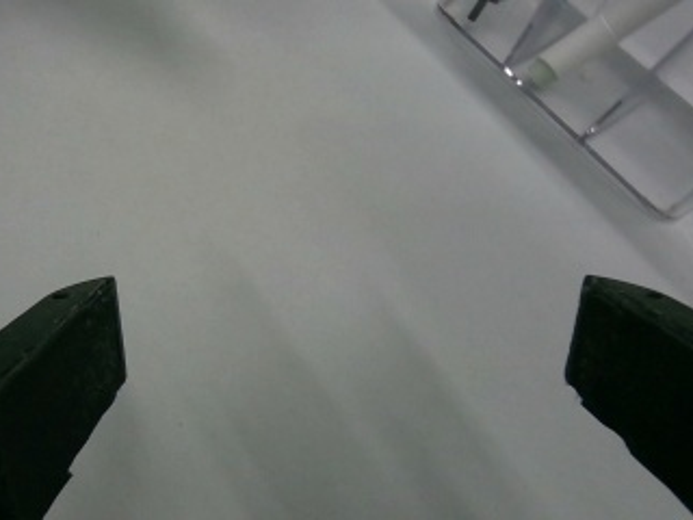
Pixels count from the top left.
How far is point (471, 46) from where the picture was taken?
Somewhere near 7.9 in.
distance camera point (676, 347)
I'd say 2.8 in.
How far is point (150, 187) from me, looking through this camera?
I'd estimate 5.7 in.
What distance is there between point (676, 347) and point (471, 46)?
I'd say 6.4 in.
